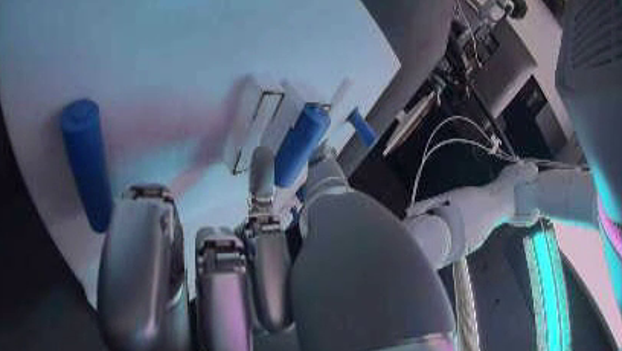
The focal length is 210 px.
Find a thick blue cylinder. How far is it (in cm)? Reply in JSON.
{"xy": [313, 122], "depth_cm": 13.5}
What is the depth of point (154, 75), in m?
0.06
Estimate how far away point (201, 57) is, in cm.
7.5
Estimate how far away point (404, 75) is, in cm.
35.6
